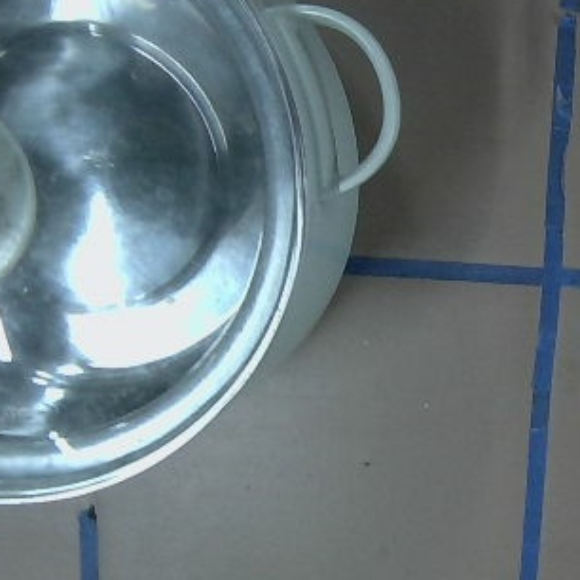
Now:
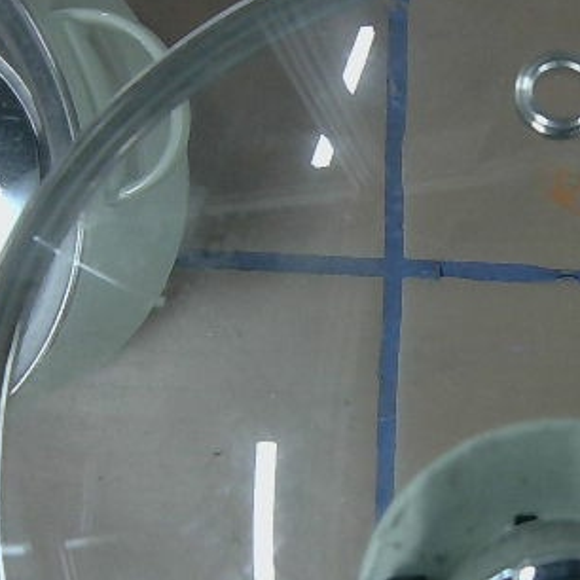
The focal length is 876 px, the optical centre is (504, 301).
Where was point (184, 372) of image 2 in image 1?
[340, 381]
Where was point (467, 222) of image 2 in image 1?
out of view
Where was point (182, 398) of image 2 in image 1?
[339, 408]
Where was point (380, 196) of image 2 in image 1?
[542, 205]
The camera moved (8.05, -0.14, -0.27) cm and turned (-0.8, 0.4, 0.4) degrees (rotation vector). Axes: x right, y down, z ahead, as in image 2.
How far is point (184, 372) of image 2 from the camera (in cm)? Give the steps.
In image 1: (340, 381)
Lens distortion: small
Without the rotation = (340, 381) rotated by (0.8, -0.4, -0.4) degrees = (334, 370)
Parallax in x = 334 - 184 = 150 px
Pixels from centre = 334 - 504 = -170 px
Depth = (focal length × move right - pixels from centre × move ahead) / parallax = (876 × 8.05 - (-170) × (-0.27)) / 150 = (7051.8 - 45.9) / 150 = 7005.9 / 150 = 46.7 cm
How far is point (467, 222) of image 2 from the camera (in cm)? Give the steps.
In image 1: out of view, so can't triangulate
Estimated depth ≈ 46.2 cm
